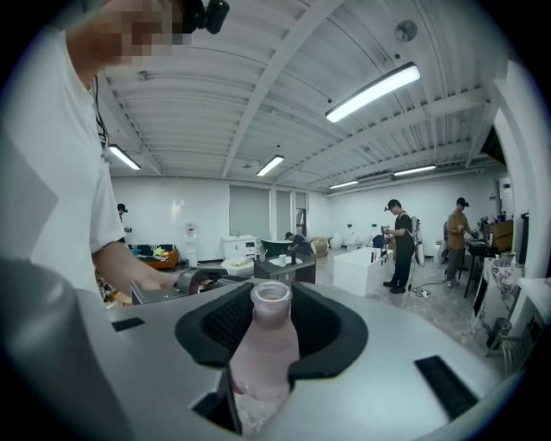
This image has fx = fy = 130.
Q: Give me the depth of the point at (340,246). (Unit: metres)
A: 5.46 m.
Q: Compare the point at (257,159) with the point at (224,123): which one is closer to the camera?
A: The point at (224,123) is nearer.
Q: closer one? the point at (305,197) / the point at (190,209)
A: Closer: the point at (190,209)
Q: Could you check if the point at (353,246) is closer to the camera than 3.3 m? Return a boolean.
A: False
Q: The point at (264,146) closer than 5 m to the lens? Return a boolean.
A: True
